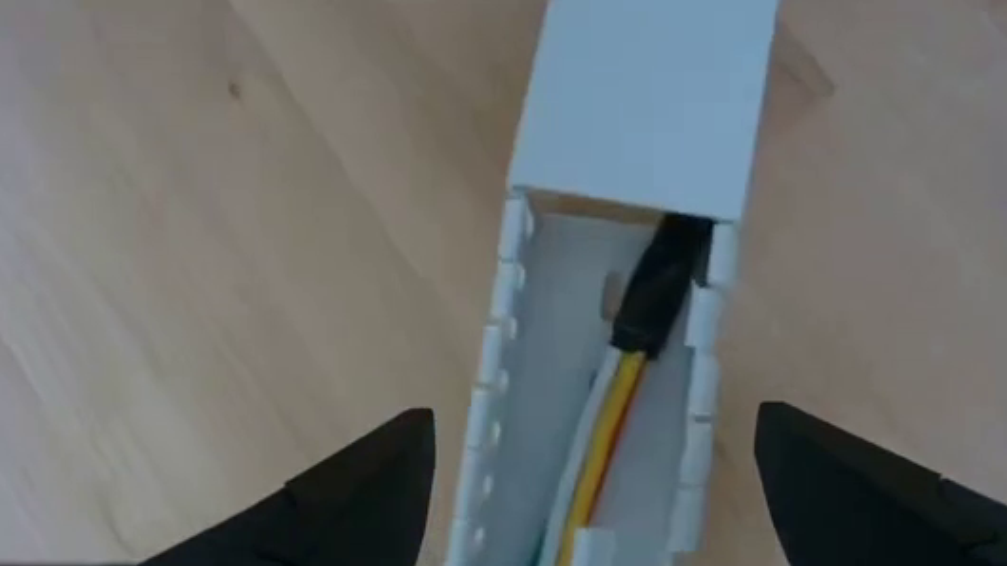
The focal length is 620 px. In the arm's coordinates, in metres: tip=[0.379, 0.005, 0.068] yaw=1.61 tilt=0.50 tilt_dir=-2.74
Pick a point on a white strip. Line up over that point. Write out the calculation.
White strip: at (567, 483)
Going straight down, the gripper lands at: (614, 424)
Offset right in the image ~ -0.014 m
Offset up in the image ~ -0.015 m
Image right, in the arm's axes = (cos(yaw), sin(yaw)) = (cos(1.61), sin(1.61)) = (-0.039, 0.999)
Image up, in the arm's axes = (-sin(yaw), cos(yaw)) = (-0.999, -0.039)
Move = offset right * image right + offset up * image up = -0.014 * (-0.039, 0.999) + (-0.015) * (-0.999, -0.039) = (0.016, -0.013) m
Target = tip + move = (0.379, 0.005) + (0.016, -0.013) = (0.395, -0.008) m
Distance to move = sqrt(0.016**2 + (-0.013)**2) = 0.021 m
Lined up before moving (within 0.02 m)? 0.021 >= 0.02, so no
